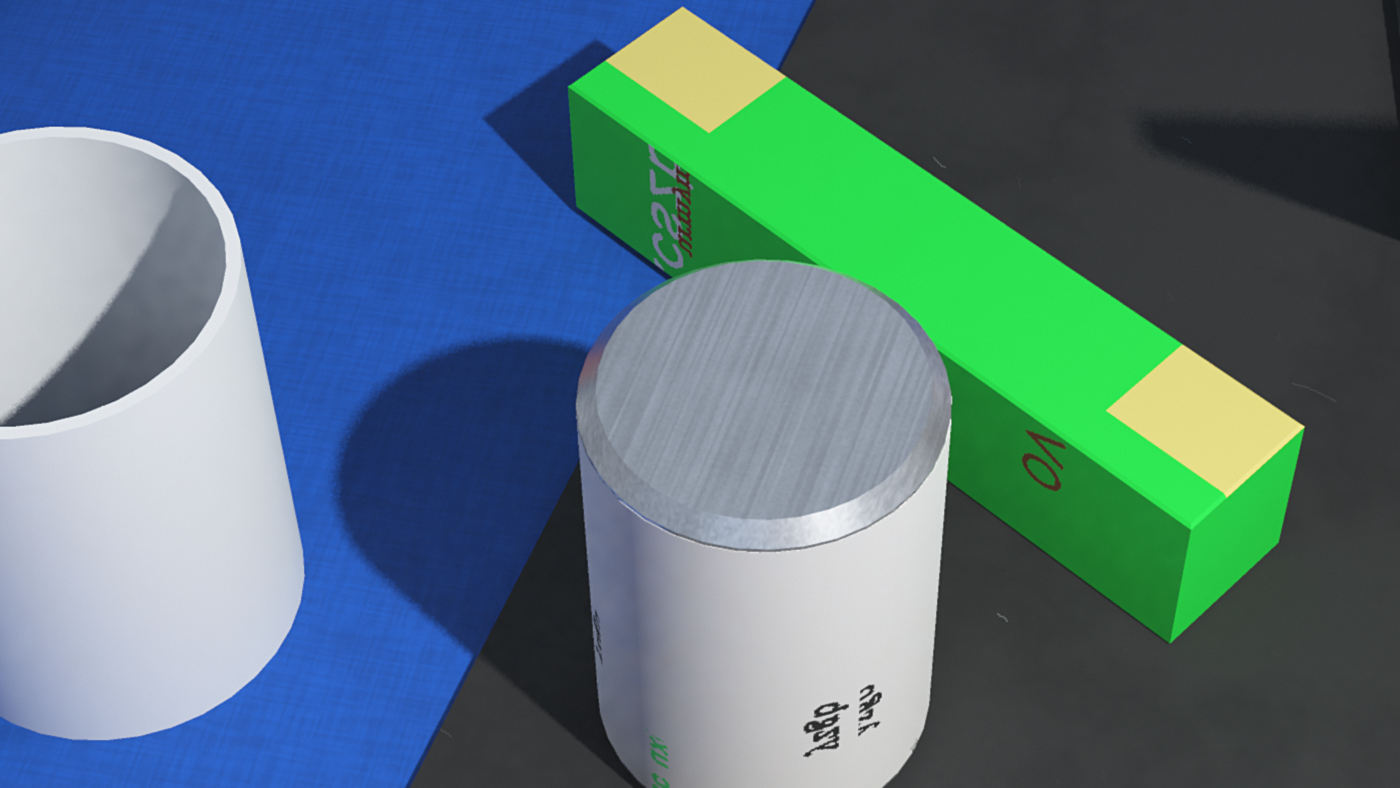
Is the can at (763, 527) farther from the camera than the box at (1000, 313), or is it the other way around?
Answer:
the box
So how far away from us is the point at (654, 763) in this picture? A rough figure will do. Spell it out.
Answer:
twenty-five inches
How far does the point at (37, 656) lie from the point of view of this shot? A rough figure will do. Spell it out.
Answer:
twenty-five inches
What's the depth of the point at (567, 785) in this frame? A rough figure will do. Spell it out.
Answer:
twenty-six inches
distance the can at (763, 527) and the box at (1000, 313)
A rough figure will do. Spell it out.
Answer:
five inches
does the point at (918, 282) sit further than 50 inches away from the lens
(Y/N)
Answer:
N
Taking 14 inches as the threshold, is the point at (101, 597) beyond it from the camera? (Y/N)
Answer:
Y
